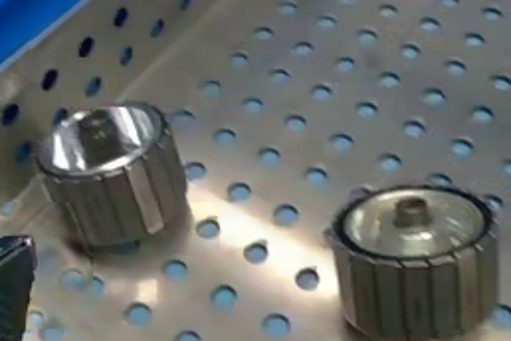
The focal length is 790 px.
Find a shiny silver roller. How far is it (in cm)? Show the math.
Pixel: (414, 248)
Opposite edges: (339, 278), (495, 249)
Size in pixels = sqrt((495 - 339)^2 + (278 - 249)^2) = 159 px
Actual size ≈ 3.7 cm
Distance from the camera = focal length * actual size / size in pixels = 790 * 3.7 / 159 = 18.4 cm
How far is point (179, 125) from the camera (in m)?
0.260
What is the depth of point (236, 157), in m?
0.248
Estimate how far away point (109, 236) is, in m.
0.215
